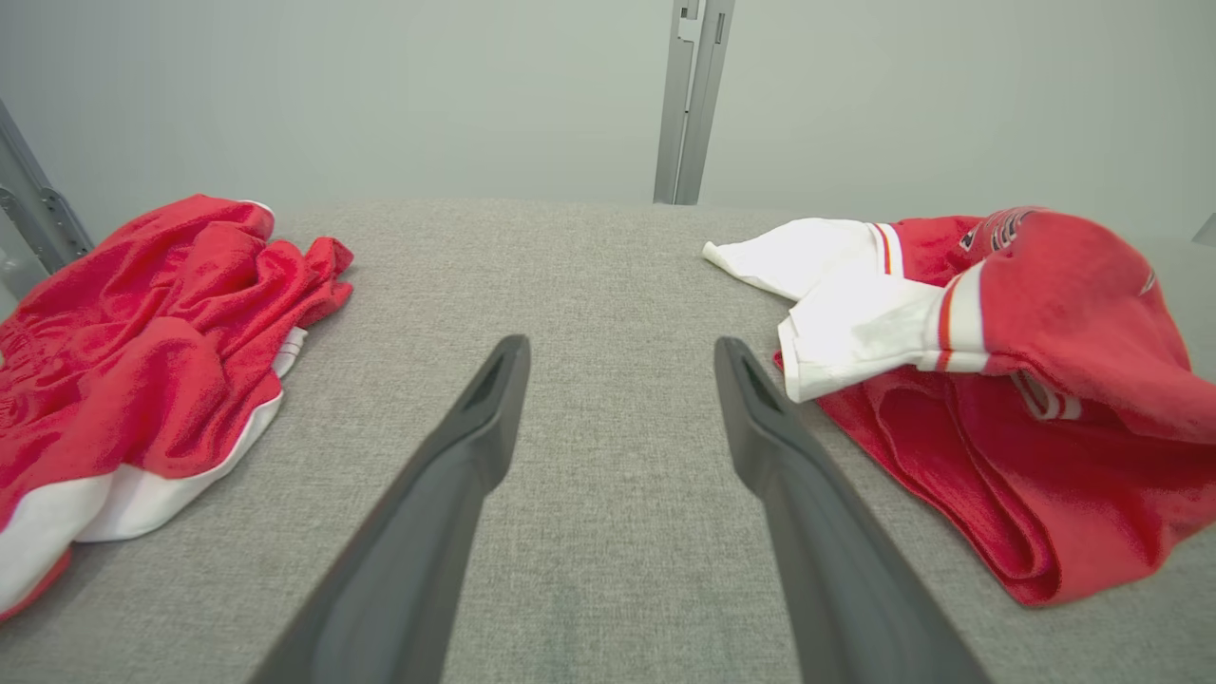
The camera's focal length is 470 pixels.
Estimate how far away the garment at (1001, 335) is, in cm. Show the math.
Real size ≈ 11.9 cm
Edge pixels: (885, 467), (1100, 226)
Size in the image = sqrt((1100 - 885)^2 + (467 - 226)^2) = 323 px
Distance = focal length * real size / size in the image = 470 * 11.9 / 323 = 17.3 cm
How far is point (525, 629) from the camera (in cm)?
15.0
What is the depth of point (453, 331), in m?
0.26
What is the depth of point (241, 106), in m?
0.64
